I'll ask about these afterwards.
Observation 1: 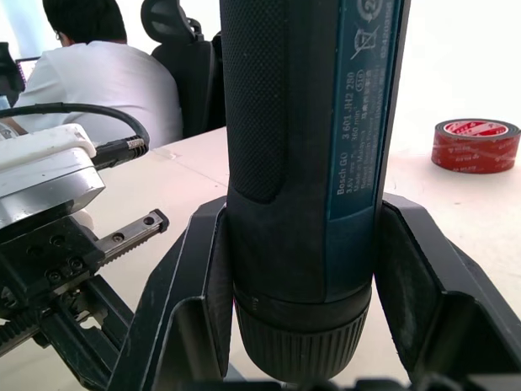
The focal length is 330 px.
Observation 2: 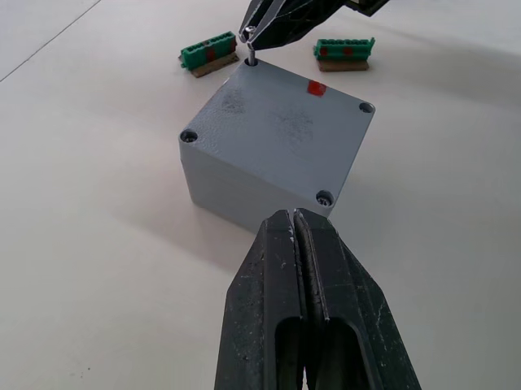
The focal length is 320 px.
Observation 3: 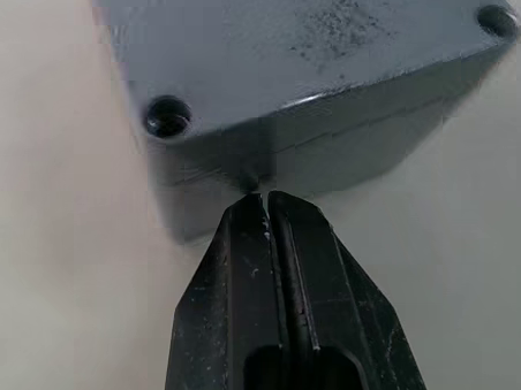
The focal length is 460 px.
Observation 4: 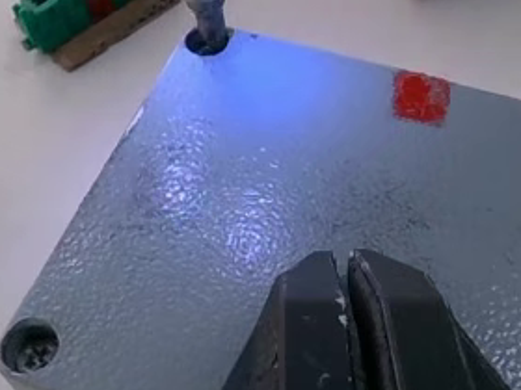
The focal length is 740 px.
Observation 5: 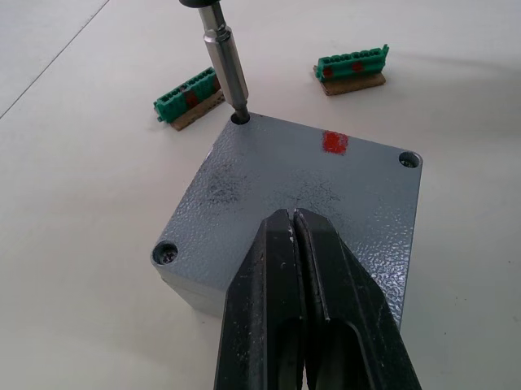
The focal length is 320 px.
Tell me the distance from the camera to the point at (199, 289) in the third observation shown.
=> about 0.068 meters
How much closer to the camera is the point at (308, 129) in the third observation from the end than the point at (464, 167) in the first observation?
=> 0.338 meters
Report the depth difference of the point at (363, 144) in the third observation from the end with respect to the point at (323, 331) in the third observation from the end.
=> about 0.034 meters
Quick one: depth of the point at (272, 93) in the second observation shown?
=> about 0.148 meters
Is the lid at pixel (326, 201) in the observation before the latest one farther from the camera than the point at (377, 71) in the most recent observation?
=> nope
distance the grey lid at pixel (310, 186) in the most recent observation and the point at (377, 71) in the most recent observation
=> about 0.136 meters
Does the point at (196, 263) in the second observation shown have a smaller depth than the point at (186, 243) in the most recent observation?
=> nope
